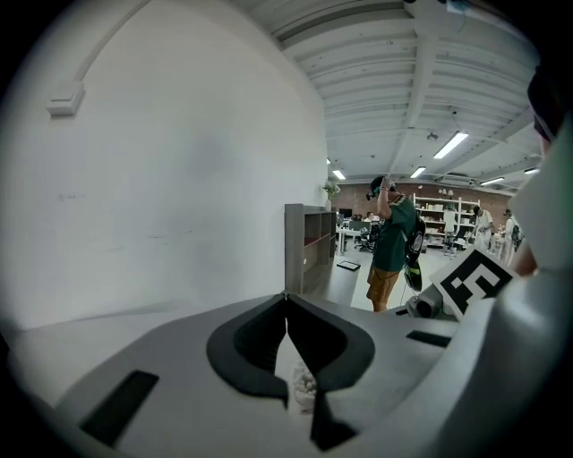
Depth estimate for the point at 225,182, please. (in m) 0.492 m
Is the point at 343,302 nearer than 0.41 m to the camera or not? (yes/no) no
